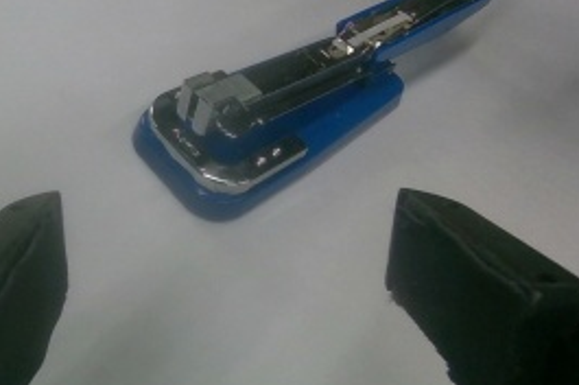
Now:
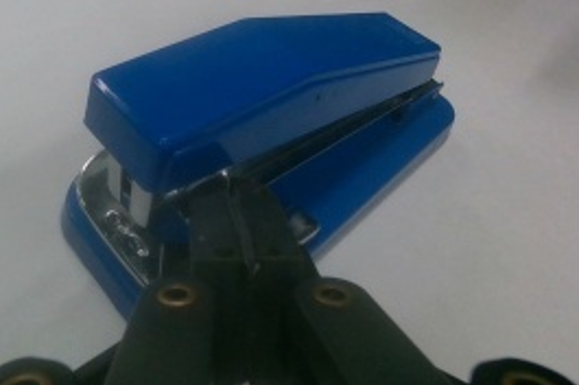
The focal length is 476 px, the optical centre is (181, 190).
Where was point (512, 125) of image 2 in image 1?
[446, 100]
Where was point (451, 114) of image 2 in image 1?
[401, 87]
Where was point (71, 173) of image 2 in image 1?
[135, 113]
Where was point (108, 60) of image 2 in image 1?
[154, 37]
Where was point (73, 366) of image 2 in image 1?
[148, 226]
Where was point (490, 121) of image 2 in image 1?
[431, 96]
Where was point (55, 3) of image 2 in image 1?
out of view
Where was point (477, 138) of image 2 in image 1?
[420, 107]
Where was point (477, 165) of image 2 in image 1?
[418, 124]
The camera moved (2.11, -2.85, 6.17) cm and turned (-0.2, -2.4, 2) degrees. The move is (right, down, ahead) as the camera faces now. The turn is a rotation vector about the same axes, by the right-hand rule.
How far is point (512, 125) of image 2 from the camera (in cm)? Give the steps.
In image 1: (446, 100)
Lens distortion: small
Without the rotation = (446, 100) rotated by (0.2, 2.4, -2) degrees = (469, 86)
Shift in x = 469 − 512 = -43 px
Pixels from centre = 469 − 181 = 288 px
Depth = (focal length × move right − pixels from centre × move ahead) ÷ shift = (476 × 2.11 − 288 × 6.17) ÷ (-43) = (1004.36 − 1776.96) ÷ (-43) = -772.6 ÷ (-43) = 18.0 cm
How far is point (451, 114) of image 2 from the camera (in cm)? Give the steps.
In image 1: (401, 87)
Lens distortion: small
Without the rotation = (401, 87) rotated by (0.2, 2.4, -2) degrees = (422, 75)
Shift in y = 75 − 114 = -39 px
Pixels from centre = 75 − 190 = -115 px
Depth = (focal length × move down − pixels from centre × move ahead) ÷ shift = (476 × (-2.85) − (-115) × 6.17) ÷ (-39) = (-1356.6 − (-709.55)) ÷ (-39) = -647.05 ÷ (-39) = 16.6 cm
